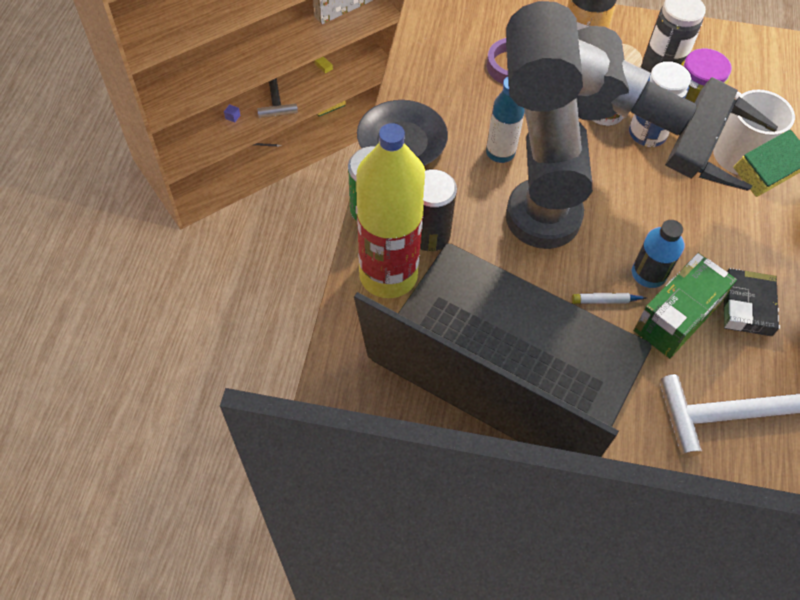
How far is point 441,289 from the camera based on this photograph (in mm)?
1254

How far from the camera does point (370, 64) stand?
2.522 metres

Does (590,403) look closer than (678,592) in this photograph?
No

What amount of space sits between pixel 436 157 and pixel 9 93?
1.915 meters

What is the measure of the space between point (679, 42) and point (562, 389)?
0.639 m

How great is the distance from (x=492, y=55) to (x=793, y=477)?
2.737 feet

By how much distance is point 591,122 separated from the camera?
1.445 metres

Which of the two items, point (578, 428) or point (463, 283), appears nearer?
point (578, 428)

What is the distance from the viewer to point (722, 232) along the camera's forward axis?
1334 mm

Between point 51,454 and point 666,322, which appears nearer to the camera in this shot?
point 666,322

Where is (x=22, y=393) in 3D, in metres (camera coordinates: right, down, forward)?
(-0.969, 0.240, 2.186)

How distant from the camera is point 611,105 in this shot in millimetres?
1209

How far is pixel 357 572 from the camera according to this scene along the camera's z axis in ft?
4.353

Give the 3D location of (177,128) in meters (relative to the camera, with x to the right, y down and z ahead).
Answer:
(-0.621, -0.479, 2.377)

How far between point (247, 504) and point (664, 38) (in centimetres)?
138.5

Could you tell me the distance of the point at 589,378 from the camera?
1.186 m

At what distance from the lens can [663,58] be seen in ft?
4.723
